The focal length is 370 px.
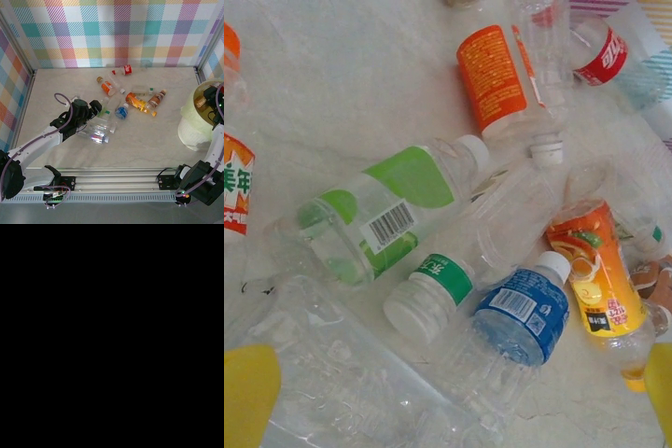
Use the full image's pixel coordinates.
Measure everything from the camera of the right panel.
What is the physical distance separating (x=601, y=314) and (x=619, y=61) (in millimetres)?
296

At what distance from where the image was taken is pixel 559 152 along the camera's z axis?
1.195 feet

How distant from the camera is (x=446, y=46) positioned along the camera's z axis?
33.5cm

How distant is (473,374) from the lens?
28.8cm

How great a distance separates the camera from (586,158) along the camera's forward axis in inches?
17.76

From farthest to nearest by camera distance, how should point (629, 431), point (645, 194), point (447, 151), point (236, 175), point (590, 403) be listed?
point (645, 194), point (629, 431), point (590, 403), point (447, 151), point (236, 175)

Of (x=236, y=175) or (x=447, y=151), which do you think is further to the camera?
(x=447, y=151)

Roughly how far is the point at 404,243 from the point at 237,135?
10.0 centimetres

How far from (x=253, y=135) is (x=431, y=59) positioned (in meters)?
0.168

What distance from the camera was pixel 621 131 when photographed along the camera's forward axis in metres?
0.522

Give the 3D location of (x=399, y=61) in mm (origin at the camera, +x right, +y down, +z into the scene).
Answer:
(-39, -133, 299)

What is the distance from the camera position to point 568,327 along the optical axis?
14.68 inches

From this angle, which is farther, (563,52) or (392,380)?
(563,52)

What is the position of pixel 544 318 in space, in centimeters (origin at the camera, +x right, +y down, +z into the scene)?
(6.9, 6.7, 25.8)

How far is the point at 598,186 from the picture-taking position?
379mm

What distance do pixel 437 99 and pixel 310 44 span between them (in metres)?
0.107

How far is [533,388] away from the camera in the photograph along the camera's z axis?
0.327 metres
